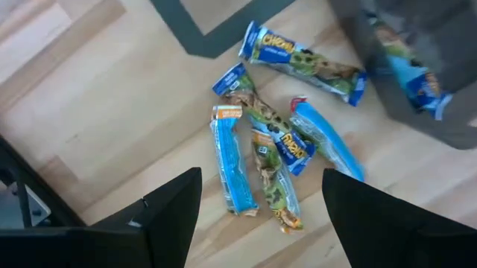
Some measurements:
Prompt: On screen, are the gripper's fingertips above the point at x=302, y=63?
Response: No.

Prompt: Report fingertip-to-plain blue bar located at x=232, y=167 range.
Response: Roughly 15.0 centimetres.

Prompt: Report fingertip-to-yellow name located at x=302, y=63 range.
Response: Roughly 16.3 centimetres.

